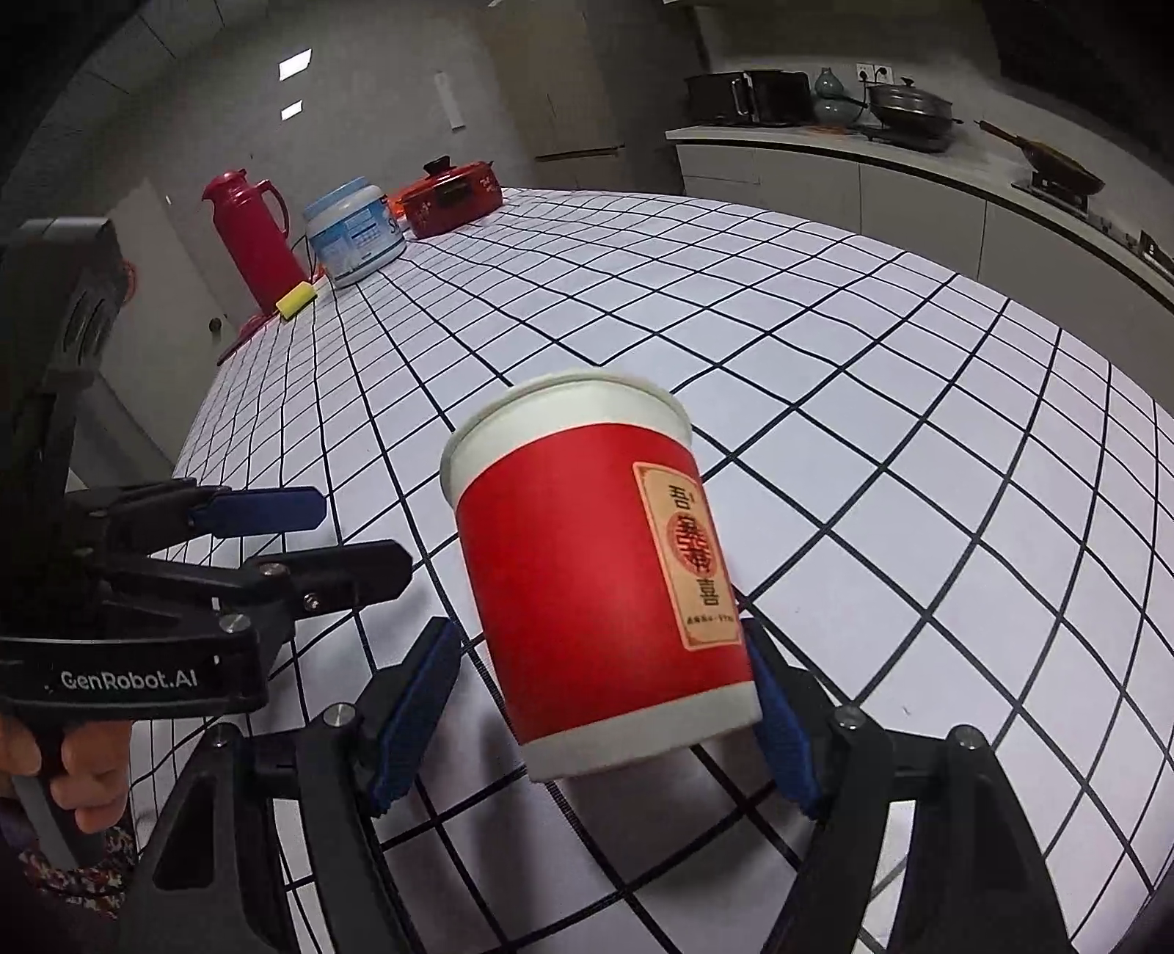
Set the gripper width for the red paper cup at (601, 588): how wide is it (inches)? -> 2.0 inches.
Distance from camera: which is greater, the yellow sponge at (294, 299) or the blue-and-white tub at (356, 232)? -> The yellow sponge.
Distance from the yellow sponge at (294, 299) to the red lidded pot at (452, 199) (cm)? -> 32.4 centimetres.
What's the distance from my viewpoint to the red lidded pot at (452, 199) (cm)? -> 54.1 centimetres.
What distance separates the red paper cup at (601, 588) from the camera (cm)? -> 7.4 centimetres.
